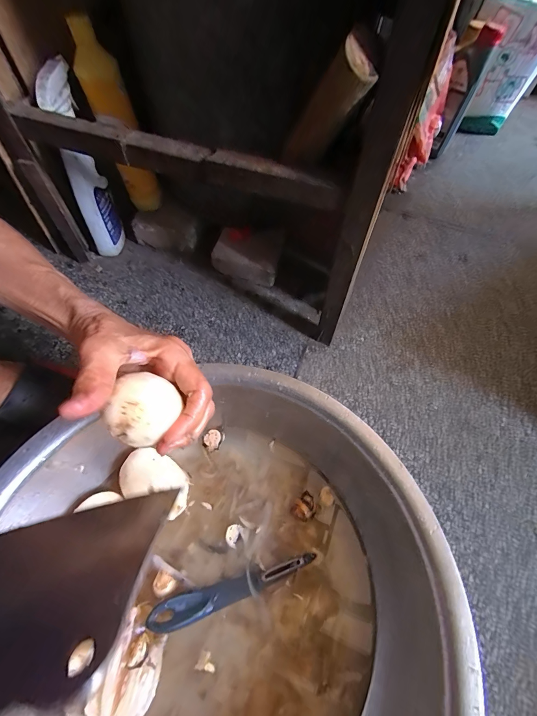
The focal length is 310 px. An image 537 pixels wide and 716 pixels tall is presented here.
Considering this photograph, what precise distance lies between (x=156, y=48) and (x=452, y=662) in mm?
770

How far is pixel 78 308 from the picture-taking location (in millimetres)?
257

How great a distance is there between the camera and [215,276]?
579mm

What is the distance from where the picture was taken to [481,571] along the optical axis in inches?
14.75

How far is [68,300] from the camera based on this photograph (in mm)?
261

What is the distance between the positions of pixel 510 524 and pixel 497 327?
1.089 ft

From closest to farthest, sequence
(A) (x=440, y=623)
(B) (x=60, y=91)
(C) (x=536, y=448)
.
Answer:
(A) (x=440, y=623)
(B) (x=60, y=91)
(C) (x=536, y=448)

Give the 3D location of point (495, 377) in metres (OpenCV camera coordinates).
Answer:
(0.375, 0.033, 0.510)

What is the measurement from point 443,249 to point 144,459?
0.69 metres

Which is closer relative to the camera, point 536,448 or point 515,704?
point 515,704

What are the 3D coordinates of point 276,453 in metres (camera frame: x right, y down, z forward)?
(0.010, 0.128, 0.413)

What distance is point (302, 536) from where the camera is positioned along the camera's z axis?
0.37 meters

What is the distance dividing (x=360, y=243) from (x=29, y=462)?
0.40 meters

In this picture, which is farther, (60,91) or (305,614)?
(60,91)

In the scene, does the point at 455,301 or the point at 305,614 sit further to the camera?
the point at 455,301

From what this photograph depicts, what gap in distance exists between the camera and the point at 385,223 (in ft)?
2.24

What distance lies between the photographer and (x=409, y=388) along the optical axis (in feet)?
1.61

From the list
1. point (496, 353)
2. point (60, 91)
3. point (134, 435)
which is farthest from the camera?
point (496, 353)

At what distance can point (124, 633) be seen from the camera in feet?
0.98

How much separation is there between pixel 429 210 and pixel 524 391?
471 mm

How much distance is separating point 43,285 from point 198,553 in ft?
1.07

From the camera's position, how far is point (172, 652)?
31.6 centimetres

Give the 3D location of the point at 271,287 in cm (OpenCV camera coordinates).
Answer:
(0.6, -12.7, 56.0)
